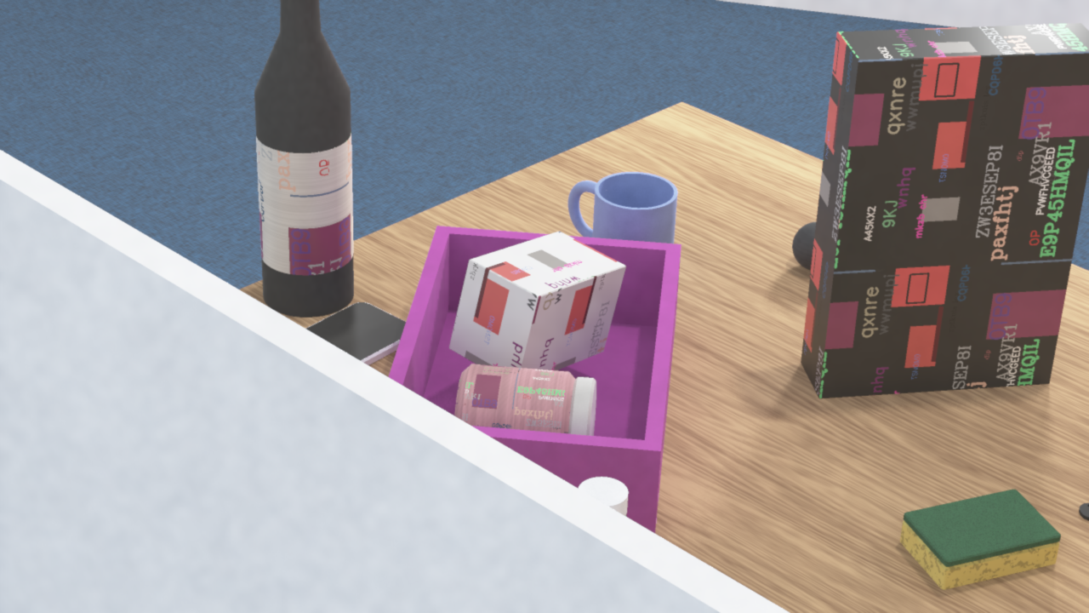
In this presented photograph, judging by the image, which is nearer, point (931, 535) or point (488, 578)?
point (488, 578)

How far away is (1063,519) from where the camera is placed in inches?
58.47

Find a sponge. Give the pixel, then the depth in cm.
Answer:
(979, 539), 141.7 cm

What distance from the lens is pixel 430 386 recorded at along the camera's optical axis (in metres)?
1.608

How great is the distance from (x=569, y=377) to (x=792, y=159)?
580mm

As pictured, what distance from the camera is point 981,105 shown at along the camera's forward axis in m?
1.505

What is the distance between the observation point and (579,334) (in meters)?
1.572

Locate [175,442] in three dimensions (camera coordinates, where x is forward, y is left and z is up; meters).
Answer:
(1.083, 0.194, -0.071)

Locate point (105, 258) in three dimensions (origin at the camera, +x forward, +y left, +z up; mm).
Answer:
(1069, 228, 25)

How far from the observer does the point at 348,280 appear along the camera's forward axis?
1707 millimetres

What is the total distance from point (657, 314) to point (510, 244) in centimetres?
13.4

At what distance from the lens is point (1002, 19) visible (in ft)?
14.587

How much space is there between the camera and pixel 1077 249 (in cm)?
361.2

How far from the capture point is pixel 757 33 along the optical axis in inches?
173.70

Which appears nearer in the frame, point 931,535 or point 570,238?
point 931,535

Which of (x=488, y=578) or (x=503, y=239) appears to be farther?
(x=503, y=239)

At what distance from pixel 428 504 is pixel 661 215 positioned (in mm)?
816
